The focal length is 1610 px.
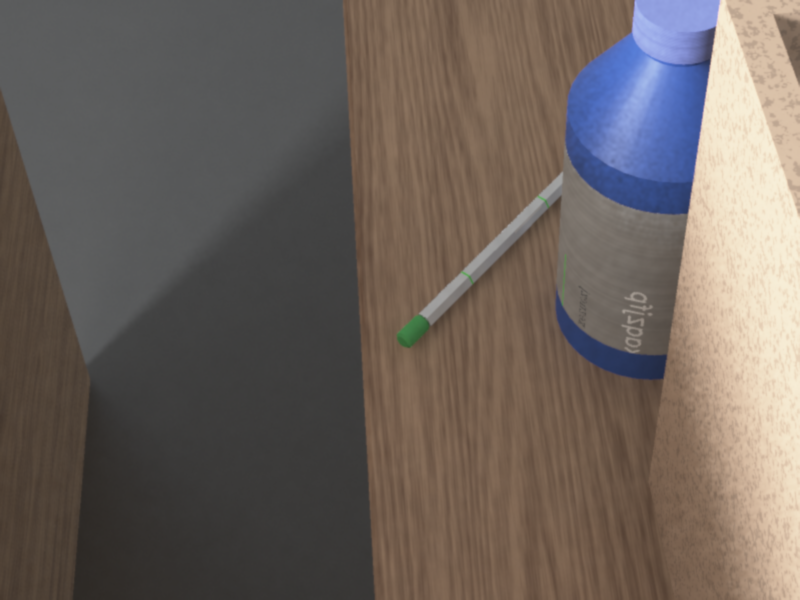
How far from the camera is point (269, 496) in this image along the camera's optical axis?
1.519 metres

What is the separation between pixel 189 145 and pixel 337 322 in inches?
12.37

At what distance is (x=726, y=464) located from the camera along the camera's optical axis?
0.441m

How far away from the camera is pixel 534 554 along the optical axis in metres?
0.550

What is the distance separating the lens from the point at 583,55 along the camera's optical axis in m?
0.709

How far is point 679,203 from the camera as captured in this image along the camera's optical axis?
522 mm

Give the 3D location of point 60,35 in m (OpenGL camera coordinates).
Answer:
(-0.411, 0.320, -1.951)

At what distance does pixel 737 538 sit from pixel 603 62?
0.563 ft

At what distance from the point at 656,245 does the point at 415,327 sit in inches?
4.27

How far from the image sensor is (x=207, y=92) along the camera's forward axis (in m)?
1.877

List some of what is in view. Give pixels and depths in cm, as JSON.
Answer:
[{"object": "bottle", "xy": [632, 186], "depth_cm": 52.1}]

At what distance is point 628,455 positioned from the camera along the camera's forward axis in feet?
1.883

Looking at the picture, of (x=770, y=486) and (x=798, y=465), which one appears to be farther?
(x=770, y=486)

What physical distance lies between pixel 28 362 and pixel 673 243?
90.5cm

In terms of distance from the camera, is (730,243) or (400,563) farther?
(400,563)

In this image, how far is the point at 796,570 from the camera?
37.8 centimetres

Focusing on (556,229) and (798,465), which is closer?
(798,465)

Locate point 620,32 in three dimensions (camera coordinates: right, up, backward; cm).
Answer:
(9.8, 11.9, -71.7)
